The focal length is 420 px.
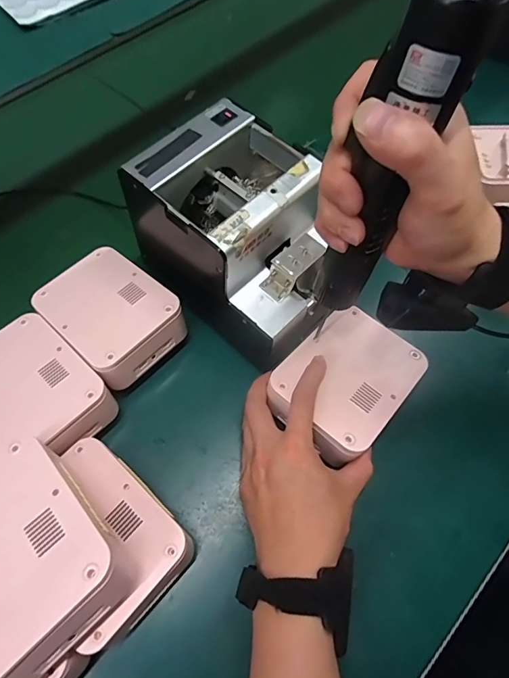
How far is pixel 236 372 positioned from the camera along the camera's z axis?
423 mm

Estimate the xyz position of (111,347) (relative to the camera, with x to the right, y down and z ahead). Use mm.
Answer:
(-126, 7, 363)

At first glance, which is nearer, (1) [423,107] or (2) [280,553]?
(1) [423,107]

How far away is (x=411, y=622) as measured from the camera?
0.35 m

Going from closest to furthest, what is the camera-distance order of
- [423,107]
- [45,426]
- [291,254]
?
[423,107], [45,426], [291,254]

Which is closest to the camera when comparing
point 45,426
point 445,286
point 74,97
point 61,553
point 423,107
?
point 423,107

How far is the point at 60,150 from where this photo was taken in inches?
35.05

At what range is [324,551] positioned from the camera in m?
0.29

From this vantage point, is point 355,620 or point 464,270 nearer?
point 464,270

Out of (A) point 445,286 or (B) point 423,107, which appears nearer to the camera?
(B) point 423,107

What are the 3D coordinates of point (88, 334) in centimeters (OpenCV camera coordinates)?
(-15.1, -0.4, 37.5)

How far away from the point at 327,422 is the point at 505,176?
37.0 centimetres

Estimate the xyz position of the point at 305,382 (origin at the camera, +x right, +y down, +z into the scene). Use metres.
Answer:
(0.041, 0.037, 0.351)

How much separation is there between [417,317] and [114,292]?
26.8cm

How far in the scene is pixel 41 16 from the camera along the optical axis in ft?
2.32

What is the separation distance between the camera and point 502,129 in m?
0.53

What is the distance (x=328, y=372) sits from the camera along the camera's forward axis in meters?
0.36

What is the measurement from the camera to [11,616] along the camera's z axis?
22.5 cm

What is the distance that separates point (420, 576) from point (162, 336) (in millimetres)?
305

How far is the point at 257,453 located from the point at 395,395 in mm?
130

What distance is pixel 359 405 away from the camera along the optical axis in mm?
357

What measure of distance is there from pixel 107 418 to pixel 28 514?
12.1 centimetres

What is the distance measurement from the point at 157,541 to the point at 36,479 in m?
0.10
